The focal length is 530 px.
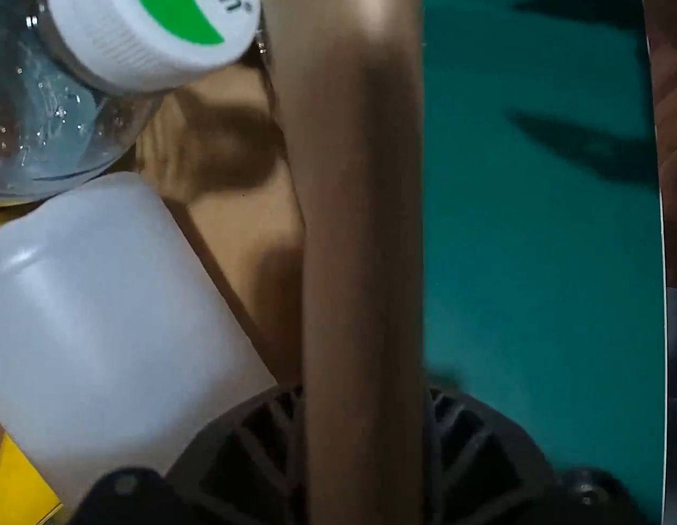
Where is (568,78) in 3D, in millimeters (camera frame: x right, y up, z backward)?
(133, 107, -286)

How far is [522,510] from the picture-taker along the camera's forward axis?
75mm

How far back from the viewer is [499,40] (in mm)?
293

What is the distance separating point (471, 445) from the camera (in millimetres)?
93

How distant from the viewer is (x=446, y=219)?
0.269 metres

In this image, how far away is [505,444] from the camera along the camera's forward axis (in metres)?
0.091

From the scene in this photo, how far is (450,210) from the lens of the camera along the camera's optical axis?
27.0 cm

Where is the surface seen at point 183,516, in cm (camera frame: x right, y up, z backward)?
(-2.3, -3.7, -7.5)

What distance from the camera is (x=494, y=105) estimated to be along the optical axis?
0.284m

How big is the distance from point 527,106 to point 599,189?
0.202 ft

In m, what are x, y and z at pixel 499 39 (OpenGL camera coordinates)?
(0.095, 0.132, -0.293)

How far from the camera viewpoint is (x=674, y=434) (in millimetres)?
776

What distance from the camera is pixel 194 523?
74mm
